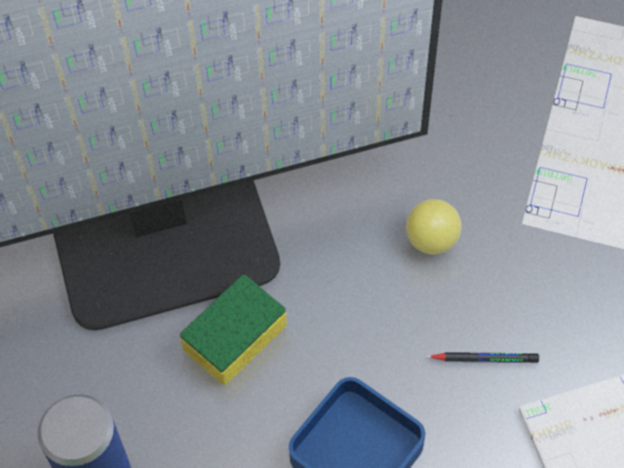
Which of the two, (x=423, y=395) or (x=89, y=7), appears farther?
(x=423, y=395)

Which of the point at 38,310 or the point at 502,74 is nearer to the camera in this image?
the point at 38,310

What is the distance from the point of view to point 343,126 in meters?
1.244

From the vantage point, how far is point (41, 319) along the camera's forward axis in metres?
1.282

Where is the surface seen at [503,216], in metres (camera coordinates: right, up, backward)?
(0.204, 0.018, -1.337)

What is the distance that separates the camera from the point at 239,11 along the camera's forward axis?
105.6 centimetres

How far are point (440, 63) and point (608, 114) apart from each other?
198 mm

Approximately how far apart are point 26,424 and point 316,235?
1.157 feet

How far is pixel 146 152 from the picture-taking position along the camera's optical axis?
1.183 metres

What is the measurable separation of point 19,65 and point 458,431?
1.755ft

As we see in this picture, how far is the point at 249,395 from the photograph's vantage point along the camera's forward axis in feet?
4.055

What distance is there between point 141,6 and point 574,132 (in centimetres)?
57.4

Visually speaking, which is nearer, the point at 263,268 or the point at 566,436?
the point at 566,436

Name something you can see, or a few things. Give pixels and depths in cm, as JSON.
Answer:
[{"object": "can", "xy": [81, 435], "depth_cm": 108.7}, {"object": "ball", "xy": [433, 226], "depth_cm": 127.1}]

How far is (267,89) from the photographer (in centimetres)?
115.7

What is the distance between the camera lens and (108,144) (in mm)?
1155

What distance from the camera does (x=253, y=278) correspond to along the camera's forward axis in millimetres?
1292

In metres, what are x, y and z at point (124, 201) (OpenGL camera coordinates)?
(-0.185, 0.032, -1.239)
